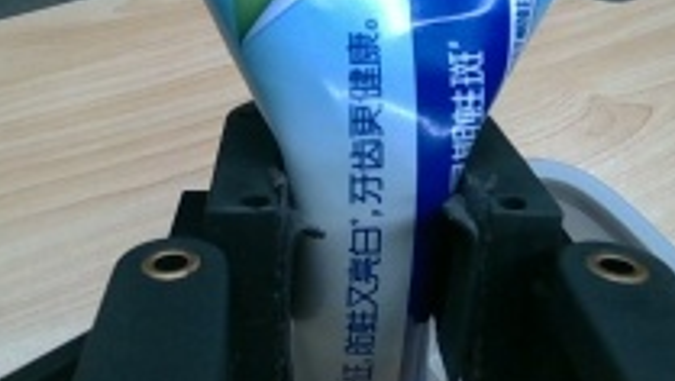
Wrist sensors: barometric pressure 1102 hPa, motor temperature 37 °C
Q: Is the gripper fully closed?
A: No, it's partly open
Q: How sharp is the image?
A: Somewhat blurry and low resolution
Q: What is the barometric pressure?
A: 1102 hPa
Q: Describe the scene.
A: A black two-jaw gripper holds a blue and white tube with Chinese text printed along it. Behind it is a light wood-grain surface, with part of a pale, round-cornered object visible at the right.
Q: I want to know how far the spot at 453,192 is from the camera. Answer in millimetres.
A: approx. 88 millimeters
